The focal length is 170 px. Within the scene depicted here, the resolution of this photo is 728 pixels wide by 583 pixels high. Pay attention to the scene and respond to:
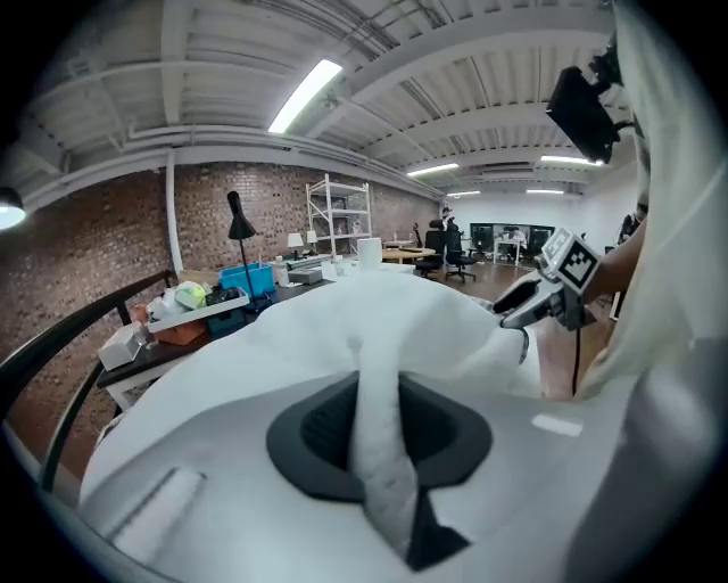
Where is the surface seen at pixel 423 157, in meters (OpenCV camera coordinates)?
(1.424, -3.358, 3.693)

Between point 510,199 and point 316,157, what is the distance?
227.50 inches

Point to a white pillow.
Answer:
[340, 331]

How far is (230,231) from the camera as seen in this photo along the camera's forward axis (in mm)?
646

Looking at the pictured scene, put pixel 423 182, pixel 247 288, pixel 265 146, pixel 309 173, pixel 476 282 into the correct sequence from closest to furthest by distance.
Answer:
1. pixel 247 288
2. pixel 265 146
3. pixel 309 173
4. pixel 476 282
5. pixel 423 182

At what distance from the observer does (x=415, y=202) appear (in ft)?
17.68

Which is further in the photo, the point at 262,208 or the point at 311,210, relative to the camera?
the point at 311,210

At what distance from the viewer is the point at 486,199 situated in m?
4.71

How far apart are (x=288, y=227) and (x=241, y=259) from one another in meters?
0.93

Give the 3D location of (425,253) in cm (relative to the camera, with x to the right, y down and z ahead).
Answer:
(72.4, -43.7, 207.5)

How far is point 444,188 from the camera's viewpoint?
5.34 meters

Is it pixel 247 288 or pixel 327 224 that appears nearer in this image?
pixel 247 288

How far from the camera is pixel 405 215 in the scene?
506.3cm

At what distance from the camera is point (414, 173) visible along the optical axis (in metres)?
3.56

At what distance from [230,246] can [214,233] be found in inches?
11.48

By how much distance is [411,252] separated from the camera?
2.24 m

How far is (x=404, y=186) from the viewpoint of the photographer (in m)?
4.71

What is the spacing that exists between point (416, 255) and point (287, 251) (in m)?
2.10
